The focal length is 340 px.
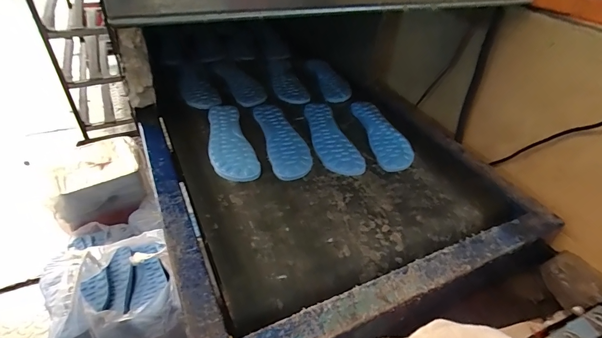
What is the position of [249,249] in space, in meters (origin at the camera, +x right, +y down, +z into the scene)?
(-0.073, 0.115, 0.485)

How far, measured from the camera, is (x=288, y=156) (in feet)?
2.108

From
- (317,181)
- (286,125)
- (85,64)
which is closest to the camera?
(317,181)

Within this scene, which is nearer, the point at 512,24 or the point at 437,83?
the point at 512,24

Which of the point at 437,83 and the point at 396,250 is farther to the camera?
the point at 437,83

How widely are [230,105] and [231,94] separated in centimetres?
5.1

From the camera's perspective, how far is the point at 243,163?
0.618 meters

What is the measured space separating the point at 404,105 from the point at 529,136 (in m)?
0.319

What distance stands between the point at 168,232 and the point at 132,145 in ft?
2.827

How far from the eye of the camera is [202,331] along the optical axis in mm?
390

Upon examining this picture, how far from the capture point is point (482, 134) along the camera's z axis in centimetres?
69.6

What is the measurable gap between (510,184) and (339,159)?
0.312m

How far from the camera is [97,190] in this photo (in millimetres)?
1075

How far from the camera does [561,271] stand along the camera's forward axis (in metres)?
0.536

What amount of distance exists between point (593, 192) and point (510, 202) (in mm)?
111

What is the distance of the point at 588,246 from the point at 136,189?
1.197m

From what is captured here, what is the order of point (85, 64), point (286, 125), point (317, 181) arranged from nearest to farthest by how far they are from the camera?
1. point (317, 181)
2. point (286, 125)
3. point (85, 64)

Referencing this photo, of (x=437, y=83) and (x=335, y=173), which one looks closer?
(x=335, y=173)

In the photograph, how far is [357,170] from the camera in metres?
0.633

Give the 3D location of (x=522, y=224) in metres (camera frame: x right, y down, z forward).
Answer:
(0.355, 0.090, 0.547)

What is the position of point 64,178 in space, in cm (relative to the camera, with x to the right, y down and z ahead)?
(-73.0, 3.0, 105.5)

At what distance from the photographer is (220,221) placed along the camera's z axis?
518 mm

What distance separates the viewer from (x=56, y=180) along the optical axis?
104.2 cm
